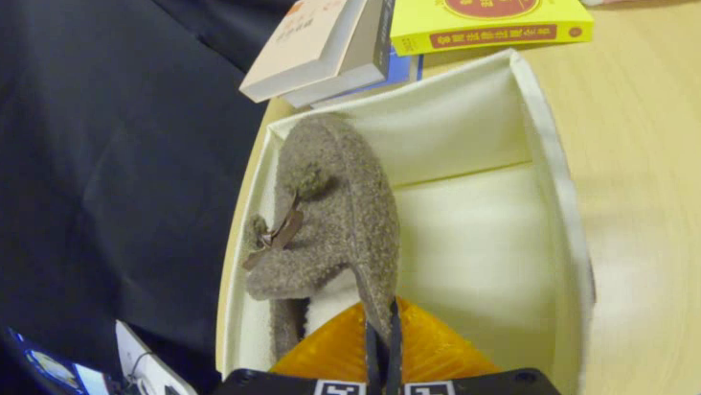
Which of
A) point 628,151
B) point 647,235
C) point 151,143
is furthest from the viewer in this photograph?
point 151,143

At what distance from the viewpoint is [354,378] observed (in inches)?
3.14

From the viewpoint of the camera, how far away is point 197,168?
0.830m

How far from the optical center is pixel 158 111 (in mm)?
713

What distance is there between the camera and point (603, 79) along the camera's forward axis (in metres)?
0.238

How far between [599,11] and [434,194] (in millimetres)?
418

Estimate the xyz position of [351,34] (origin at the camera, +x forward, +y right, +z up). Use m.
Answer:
(0.389, -0.006, 0.268)

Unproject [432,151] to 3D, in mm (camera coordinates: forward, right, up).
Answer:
(224, 61, 40)

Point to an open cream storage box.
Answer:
[550,176]

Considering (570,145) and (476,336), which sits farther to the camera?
(570,145)

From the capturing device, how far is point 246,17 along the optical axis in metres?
0.683

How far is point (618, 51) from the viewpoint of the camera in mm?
231

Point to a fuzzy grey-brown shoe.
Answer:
(329, 215)

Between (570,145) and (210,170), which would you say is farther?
(210,170)

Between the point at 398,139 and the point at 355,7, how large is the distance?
362 millimetres

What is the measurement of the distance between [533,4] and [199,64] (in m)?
0.871

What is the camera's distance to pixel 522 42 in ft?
0.983

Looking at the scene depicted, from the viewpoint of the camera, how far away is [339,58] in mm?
373

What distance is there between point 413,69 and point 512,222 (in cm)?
27.0
